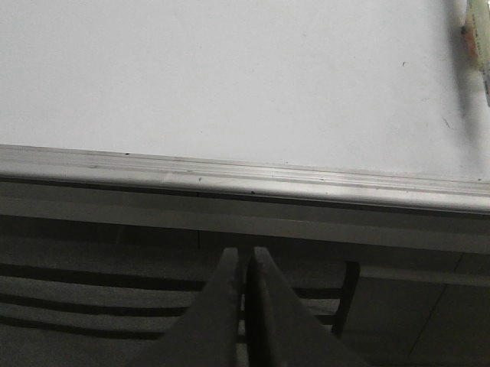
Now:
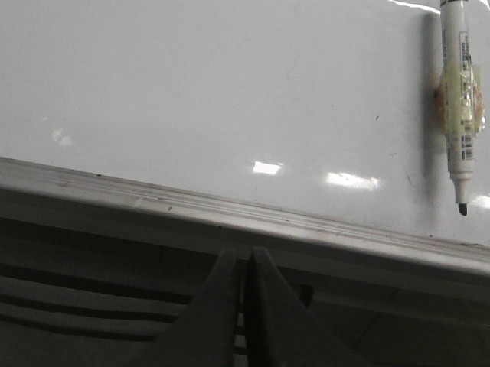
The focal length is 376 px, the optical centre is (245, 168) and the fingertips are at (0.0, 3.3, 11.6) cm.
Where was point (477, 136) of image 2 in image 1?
out of view
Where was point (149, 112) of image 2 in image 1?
[170, 86]
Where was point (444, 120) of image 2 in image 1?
[476, 54]
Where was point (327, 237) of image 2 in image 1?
[366, 192]
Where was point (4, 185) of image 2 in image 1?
[37, 172]
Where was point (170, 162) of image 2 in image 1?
[196, 133]
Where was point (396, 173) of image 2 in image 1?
[431, 118]
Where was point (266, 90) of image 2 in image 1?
[284, 49]
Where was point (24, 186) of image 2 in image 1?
[56, 171]
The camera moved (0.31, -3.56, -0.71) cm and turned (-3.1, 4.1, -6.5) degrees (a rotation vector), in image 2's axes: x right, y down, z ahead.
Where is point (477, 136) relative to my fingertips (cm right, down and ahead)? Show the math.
In image 1: out of view, so can't triangulate
Estimated depth: about 25.4 cm
Right of the camera: about 15.4 cm
Down from the camera: about -2.1 cm
Offset = (right, down, depth) - fingertips = (15.4, -2.1, 25.4) - (0.0, 3.3, 11.6) = (15.4, -5.4, 13.8) cm
Between the fingers? no
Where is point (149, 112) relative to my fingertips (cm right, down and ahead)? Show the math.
In image 1: (170, 86)
Lens distortion: small
With the camera's turn undone = (170, 86) rotated by (3.1, -4.1, 6.5) degrees = (152, 53)
Disparity in y = 53 - 112 = -59 px
Pixels from centre = 53 - 168 = -115 px
Depth = (focal length * move down - pixels from centre * move ahead) / disparity = (376 * (-3.56) - (-115) * (-0.71)) / (-59) = (-1338.56 - 81.65) / (-59) = -1420.21 / (-59) = 24.1 cm
Right of the camera = (x - centre x) * depth / focal length = (149 - 245) * 24.1 / 376 = -6.2 cm
Down from the camera = (y - centre y) * depth / focal length = (112 - 168) * 24.1 / 376 = -3.6 cm
Offset = (right, down, depth) - fingertips = (-6.2, -3.6, 24.1) - (0.0, 3.3, 11.6) = (-6.2, -6.9, 12.5) cm
Between the fingers? no
